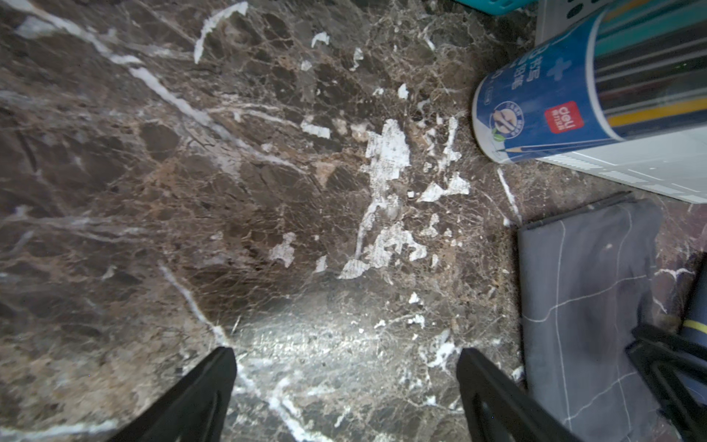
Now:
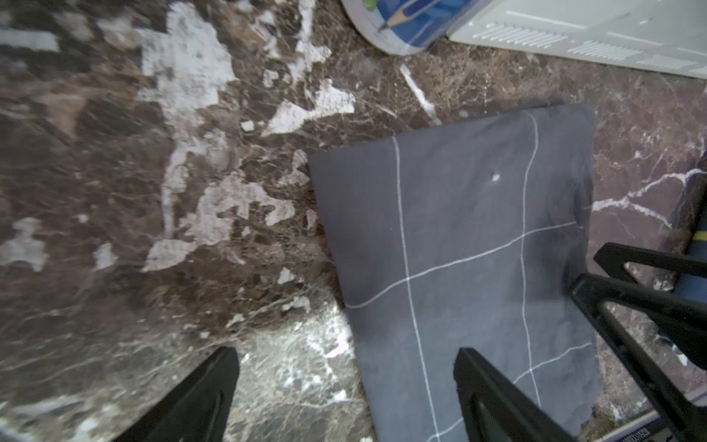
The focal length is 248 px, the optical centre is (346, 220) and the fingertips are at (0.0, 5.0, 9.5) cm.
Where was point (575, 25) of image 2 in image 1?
[610, 163]
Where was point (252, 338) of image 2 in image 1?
[387, 340]
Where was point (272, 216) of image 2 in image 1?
[413, 255]
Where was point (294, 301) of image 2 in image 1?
[415, 318]
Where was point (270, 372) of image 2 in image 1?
[392, 369]
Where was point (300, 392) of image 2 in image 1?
[407, 390]
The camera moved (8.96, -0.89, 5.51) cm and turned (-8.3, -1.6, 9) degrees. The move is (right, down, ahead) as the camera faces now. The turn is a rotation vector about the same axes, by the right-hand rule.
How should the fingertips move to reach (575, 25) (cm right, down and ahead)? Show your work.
In image 1: (610, 163)
Lens distortion: small
With the camera's turn undone = (610, 163) rotated by (8.3, 1.6, -9) degrees = (625, 75)
Parallax in x = 625 - 575 = 50 px
Pixels from centre = 625 - 346 = 279 px
Depth = (focal length * move right - pixels from centre * move ahead) / parallax = (248 * 8.96 - 279 * 5.51) / 50 = (2222.08 - 1537.29) / 50 = 684.79 / 50 = 13.7 cm
Right of the camera: about 12.8 cm
Down from the camera: about -10.1 cm
Offset = (right, down, depth) - fingertips = (12.8, -10.1, 13.7) - (0.0, 5.0, 9.5) = (12.8, -15.1, 4.2) cm
If I closed now, would that point be between the fingertips? no
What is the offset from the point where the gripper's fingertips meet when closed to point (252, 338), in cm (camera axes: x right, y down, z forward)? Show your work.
In image 1: (387, 340)
Lens distortion: small
With the camera's turn undone = (387, 340) rotated by (8.3, 1.6, -9) degrees = (406, 291)
Parallax in x = 406 - 252 = 154 px
Pixels from centre = 406 - 346 = 60 px
Depth = (focal length * move right - pixels from centre * move ahead) / parallax = (248 * 8.96 - 60 * 5.51) / 154 = (2222.08 - 330.6) / 154 = 1891.48 / 154 = 12.3 cm
Right of the camera: about -4.6 cm
Down from the camera: about 5.5 cm
Offset = (right, down, depth) - fingertips = (-4.6, 5.5, 12.3) - (0.0, 5.0, 9.5) = (-4.6, 0.5, 2.8) cm
If I closed now, would that point be between the fingertips? no
